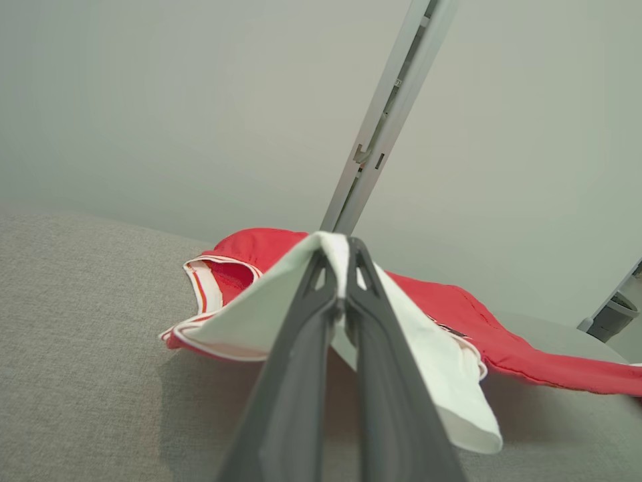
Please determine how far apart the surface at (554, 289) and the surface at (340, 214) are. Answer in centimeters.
73.6 centimeters

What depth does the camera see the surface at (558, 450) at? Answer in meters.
0.294 meters

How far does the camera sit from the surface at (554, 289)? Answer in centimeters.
95.8 centimeters

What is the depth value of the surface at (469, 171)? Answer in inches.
28.2 inches

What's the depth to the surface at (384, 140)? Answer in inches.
25.7 inches

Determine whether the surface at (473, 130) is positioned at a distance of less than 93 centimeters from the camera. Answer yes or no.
yes

